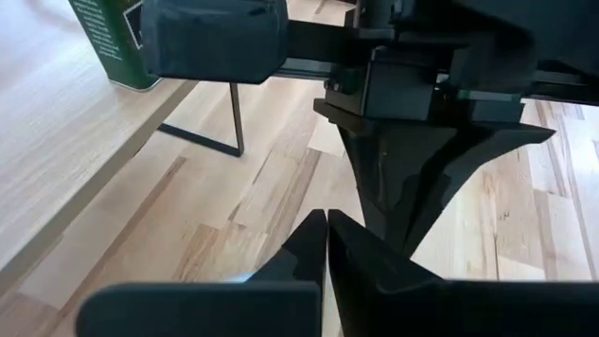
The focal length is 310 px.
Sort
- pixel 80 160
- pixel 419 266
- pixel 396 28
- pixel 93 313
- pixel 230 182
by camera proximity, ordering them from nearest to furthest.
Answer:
pixel 93 313 → pixel 419 266 → pixel 396 28 → pixel 80 160 → pixel 230 182

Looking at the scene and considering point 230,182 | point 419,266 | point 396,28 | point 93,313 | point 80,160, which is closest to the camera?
point 93,313

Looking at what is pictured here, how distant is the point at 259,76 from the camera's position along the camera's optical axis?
7.3 cm

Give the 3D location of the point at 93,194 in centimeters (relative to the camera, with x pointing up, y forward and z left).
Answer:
(-1.4, 15.9, 10.8)

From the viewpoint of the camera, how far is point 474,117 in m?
0.104

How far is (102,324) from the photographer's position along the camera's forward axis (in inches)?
1.39

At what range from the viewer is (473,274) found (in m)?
0.288

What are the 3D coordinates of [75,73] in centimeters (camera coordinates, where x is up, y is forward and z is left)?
(6.2, 19.8, 14.5)

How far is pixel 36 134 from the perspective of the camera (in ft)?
0.547

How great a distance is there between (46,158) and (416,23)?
7.19 inches

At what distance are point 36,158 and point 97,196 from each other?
0.558 feet

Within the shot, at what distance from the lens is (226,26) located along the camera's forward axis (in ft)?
0.225

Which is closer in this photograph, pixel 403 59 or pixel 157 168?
pixel 403 59

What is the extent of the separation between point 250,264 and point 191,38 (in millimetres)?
243

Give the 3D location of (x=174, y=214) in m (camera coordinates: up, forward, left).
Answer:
(-0.046, 0.304, 0.124)

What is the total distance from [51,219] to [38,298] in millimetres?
172

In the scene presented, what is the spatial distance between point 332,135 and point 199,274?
0.714 ft

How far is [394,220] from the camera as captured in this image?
0.393 feet

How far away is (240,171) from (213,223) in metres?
0.067

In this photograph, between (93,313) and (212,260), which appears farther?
(212,260)

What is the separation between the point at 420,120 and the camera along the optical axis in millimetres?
102

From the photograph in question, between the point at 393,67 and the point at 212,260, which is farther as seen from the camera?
the point at 212,260

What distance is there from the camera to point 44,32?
0.222 meters
